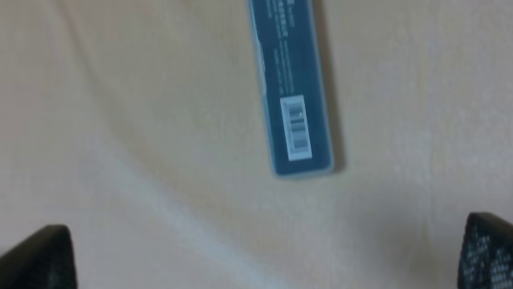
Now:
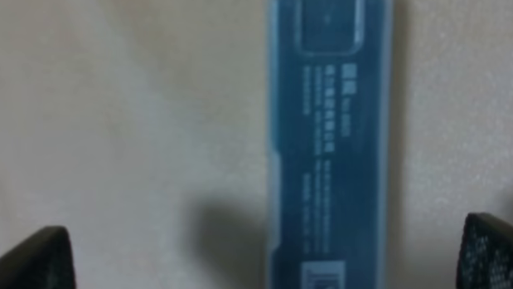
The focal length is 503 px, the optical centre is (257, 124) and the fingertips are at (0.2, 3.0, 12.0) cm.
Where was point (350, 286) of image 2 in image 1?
[308, 109]
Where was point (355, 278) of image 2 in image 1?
[310, 103]
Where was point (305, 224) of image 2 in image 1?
[279, 77]
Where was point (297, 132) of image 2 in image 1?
[267, 27]
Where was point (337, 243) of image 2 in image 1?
[297, 86]
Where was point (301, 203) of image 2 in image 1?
[275, 66]
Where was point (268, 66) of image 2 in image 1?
out of view
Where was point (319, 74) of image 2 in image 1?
out of view
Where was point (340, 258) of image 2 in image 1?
[300, 94]
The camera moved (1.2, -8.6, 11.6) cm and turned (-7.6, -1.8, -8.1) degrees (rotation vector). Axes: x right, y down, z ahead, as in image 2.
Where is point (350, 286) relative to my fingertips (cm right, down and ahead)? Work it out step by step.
In image 1: (308, 109)
Lens distortion: small
With the camera's turn undone = (308, 109) rotated by (7.6, 1.8, 8.1) degrees = (331, 50)
Parallax in y = 50 − 286 = -236 px
Pixels from centre = 50 − 124 = -74 px
Depth = (focal length × move down − pixels from centre × move ahead) / parallax = (503 × (-8.6) − (-74) × 11.6) / (-236) = (-4325.8 − (-858.4)) / (-236) = -3467.4 / (-236) = 14.7 cm
Right of the camera = (x − centre x) × depth / focal length = (350 − 257) × 14.7 / 503 = 2.7 cm
Down from the camera = (y − centre y) × depth / focal length = (286 − 124) × 14.7 / 503 = 4.7 cm
Offset = (right, down, depth) − fingertips = (2.7, 4.7, 14.7) − (0.2, 3.0, 12.0) = (2.5, 1.7, 2.7) cm
Between the fingers? no
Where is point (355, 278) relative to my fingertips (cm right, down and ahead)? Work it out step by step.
In image 1: (310, 103)
Lens distortion: small
With the camera's turn undone = (310, 103) rotated by (7.6, 1.8, 8.1) degrees = (334, 44)
Parallax in y = 44 − 278 = -234 px
Pixels from centre = 44 − 124 = -80 px
Depth = (focal length × move down − pixels from centre × move ahead) / parallax = (503 × (-8.6) − (-80) × 11.6) / (-234) = (-4325.8 − (-928)) / (-234) = -3397.8 / (-234) = 14.5 cm
Right of the camera = (x − centre x) × depth / focal length = (355 − 257) × 14.5 / 503 = 2.8 cm
Down from the camera = (y − centre y) × depth / focal length = (278 − 124) × 14.5 / 503 = 4.4 cm
Offset = (right, down, depth) − fingertips = (2.8, 4.4, 14.5) − (0.2, 3.0, 12.0) = (2.6, 1.4, 2.5) cm
Between the fingers? no
